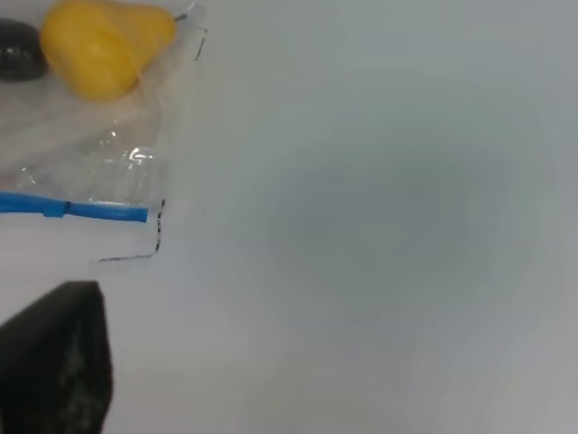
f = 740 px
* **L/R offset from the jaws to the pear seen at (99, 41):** 18cm left
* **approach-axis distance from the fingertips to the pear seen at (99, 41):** 39cm
